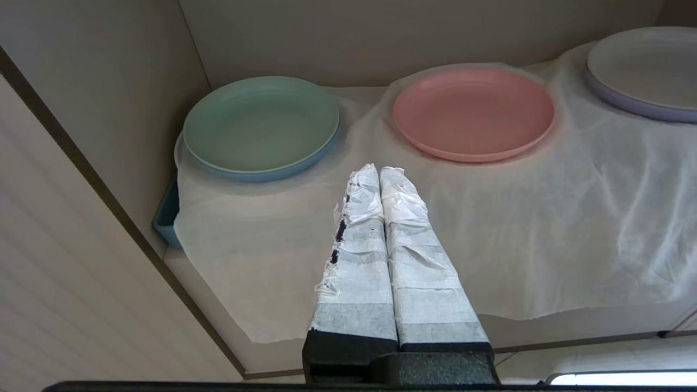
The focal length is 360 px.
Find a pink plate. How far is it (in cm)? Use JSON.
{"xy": [472, 113], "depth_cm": 47.6}
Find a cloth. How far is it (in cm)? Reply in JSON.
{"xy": [564, 222], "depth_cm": 41.3}
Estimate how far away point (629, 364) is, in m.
0.65
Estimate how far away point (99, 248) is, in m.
0.37
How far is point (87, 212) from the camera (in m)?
0.33
